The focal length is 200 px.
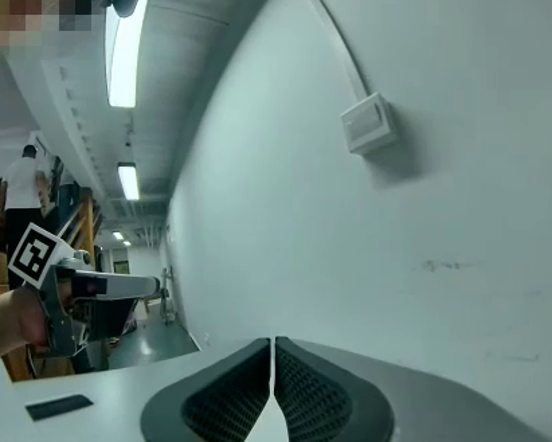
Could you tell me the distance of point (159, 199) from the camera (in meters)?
3.344

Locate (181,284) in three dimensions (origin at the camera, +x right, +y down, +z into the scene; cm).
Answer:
(-134.5, 88.6, 264.9)

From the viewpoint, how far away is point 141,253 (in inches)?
162.92

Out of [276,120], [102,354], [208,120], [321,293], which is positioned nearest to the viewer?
[321,293]

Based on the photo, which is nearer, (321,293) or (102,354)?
(321,293)

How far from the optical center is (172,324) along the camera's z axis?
3.263 meters

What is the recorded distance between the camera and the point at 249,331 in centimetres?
86.1

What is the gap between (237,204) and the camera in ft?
2.974

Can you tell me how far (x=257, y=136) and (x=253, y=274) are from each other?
21.34 inches

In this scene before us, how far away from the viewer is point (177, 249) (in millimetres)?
2702

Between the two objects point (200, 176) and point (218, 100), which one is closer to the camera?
point (218, 100)

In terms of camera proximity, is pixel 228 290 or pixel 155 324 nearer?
pixel 228 290

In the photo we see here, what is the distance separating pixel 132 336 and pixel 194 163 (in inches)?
125.94

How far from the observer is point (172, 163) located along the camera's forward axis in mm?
2696

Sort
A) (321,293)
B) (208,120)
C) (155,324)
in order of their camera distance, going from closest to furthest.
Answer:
(321,293) < (208,120) < (155,324)

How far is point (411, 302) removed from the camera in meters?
0.305

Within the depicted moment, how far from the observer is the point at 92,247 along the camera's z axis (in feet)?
7.112

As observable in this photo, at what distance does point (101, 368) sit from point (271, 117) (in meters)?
2.895

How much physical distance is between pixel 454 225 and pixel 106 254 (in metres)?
5.281

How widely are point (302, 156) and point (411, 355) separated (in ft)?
1.711

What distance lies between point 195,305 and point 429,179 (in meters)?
2.171

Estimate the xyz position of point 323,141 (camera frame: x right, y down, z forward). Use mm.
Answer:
(114, -194, 480)

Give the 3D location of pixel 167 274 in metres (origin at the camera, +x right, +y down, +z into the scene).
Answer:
(-2.170, 1.042, 3.655)
